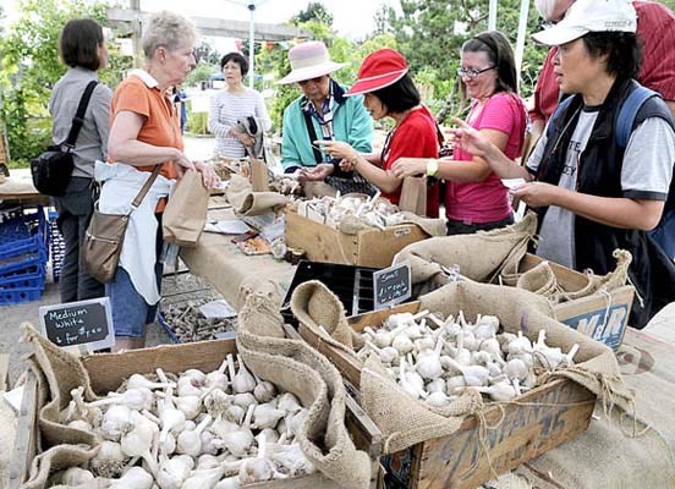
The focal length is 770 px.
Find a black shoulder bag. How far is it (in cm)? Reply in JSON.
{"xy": [60, 154], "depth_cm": 265.0}
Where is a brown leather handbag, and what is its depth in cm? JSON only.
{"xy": [109, 236], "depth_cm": 211.9}
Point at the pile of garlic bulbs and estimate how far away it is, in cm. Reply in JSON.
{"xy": [460, 357], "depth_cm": 145.5}
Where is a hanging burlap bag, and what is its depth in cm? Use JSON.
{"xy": [470, 253], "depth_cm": 184.2}
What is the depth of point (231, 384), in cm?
142.4
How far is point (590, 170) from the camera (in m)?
1.78
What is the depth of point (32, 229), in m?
3.56
